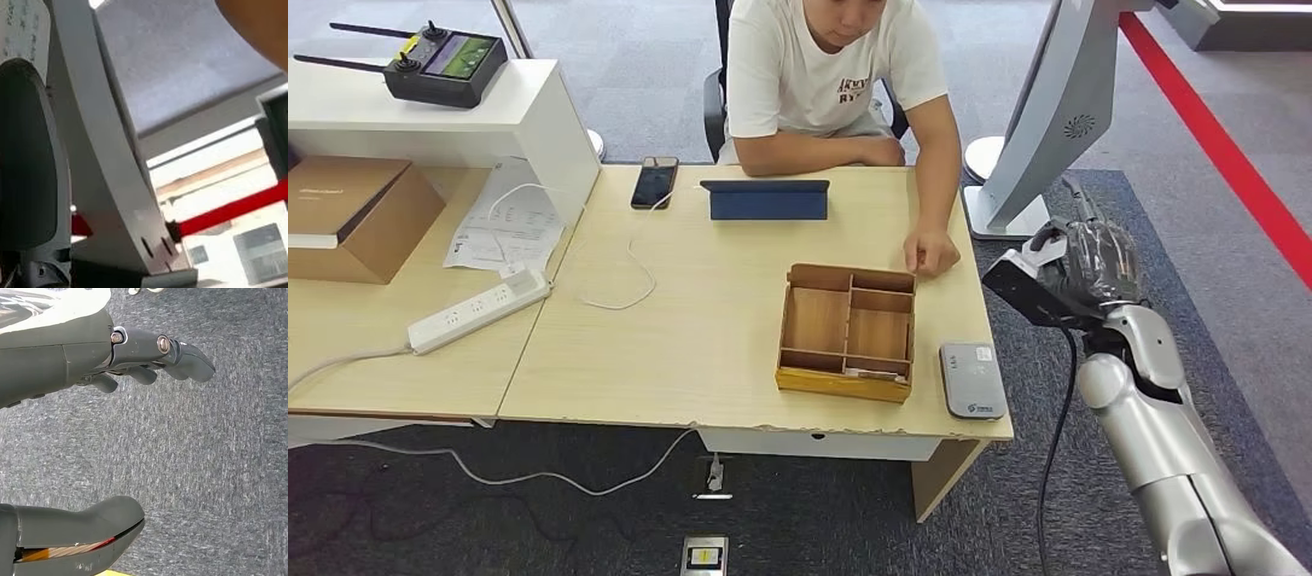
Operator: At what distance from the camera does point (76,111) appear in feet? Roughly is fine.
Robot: ~4 ft
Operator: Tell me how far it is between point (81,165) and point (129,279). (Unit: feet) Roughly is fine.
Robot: ~1 ft
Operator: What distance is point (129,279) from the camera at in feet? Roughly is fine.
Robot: ~4 ft
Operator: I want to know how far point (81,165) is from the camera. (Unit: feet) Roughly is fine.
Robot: ~4 ft
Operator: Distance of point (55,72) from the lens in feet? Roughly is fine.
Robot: ~4 ft
